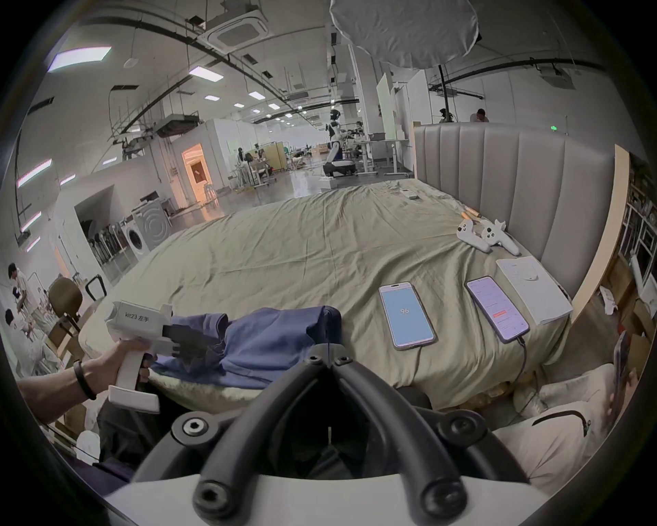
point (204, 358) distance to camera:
26.9cm.
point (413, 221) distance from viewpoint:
62.7cm.
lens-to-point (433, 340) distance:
27.3cm.
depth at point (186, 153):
540.4cm.
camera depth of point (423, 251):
47.9cm.
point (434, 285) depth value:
37.6cm.
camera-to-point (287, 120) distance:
594.8cm.
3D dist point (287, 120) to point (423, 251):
785.3cm.
